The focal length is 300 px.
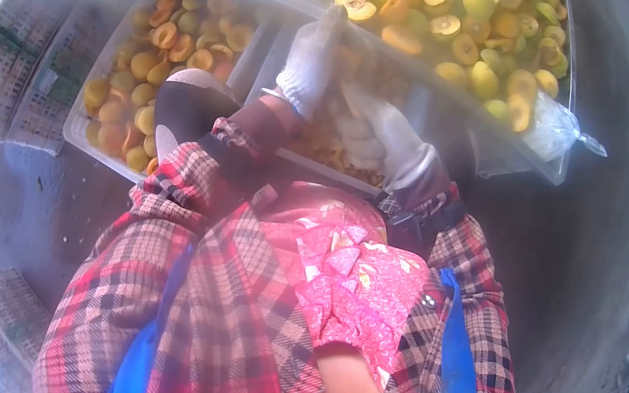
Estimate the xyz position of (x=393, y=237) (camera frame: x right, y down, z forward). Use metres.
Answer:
(0.096, 0.050, 0.356)

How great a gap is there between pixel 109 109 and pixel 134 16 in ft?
0.836

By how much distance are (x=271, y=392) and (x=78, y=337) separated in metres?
0.116

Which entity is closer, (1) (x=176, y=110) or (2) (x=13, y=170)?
(1) (x=176, y=110)

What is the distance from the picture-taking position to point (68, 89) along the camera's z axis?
71.5cm

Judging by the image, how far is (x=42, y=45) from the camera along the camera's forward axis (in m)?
0.519

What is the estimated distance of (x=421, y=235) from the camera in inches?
13.54

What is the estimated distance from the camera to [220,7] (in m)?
0.604

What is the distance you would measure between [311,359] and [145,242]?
0.542 feet

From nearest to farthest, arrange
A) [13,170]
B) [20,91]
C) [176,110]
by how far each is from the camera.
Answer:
1. [176,110]
2. [20,91]
3. [13,170]

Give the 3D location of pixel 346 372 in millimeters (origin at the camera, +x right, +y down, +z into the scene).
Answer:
(26, 122, 184)

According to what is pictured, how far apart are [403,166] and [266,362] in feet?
0.925

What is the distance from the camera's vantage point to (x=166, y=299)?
0.177 meters

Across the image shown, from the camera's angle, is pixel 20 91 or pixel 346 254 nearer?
pixel 346 254

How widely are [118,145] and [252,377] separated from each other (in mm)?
656

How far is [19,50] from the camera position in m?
0.437

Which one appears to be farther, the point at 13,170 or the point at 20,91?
the point at 13,170

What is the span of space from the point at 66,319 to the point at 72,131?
0.633 meters

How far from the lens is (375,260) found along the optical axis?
300mm

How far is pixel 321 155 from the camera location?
69.9 cm

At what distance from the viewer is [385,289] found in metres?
0.254

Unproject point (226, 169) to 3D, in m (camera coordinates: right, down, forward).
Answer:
(-0.097, -0.029, 0.327)

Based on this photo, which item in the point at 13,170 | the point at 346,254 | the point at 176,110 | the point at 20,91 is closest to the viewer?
the point at 346,254
